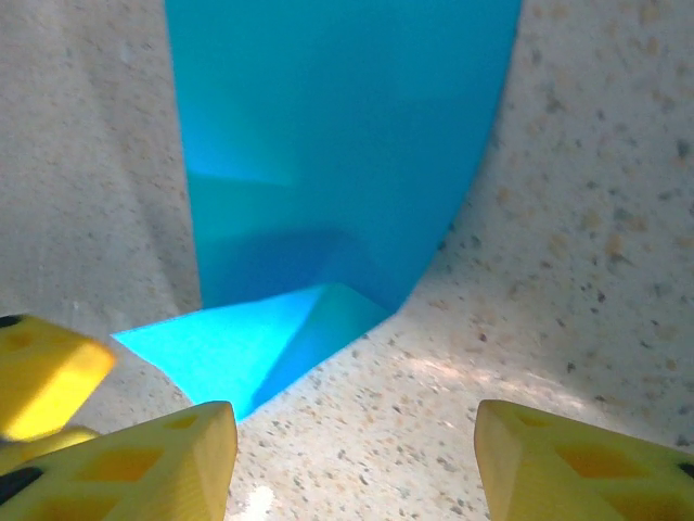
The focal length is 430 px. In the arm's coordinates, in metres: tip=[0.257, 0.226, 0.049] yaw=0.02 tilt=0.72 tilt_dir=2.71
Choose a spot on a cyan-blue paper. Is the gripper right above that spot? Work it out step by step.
Cyan-blue paper: pixel (338, 116)
Spot straight below the gripper: (439, 364)
Offset right in the picture ≈ -0.034 m
Offset up in the picture ≈ 0.073 m
Picture right, in the arm's axes = (cos(yaw), sin(yaw)) = (cos(0.02), sin(0.02)) = (1.000, 0.020)
Picture up, in the arm's axes = (-sin(yaw), cos(yaw)) = (-0.020, 1.000)
Move = offset right · picture right + offset up · picture up = -0.034 · (1.000, 0.020) + 0.073 · (-0.020, 1.000) = (-0.035, 0.072) m
Goal = tip + move = (0.257, 0.226) + (-0.035, 0.072) = (0.222, 0.298) m
Length of the move = √((-0.035)² + 0.072²) = 0.080 m
Lined up (within 0.02 m)? 0.080 ≥ 0.02, so no
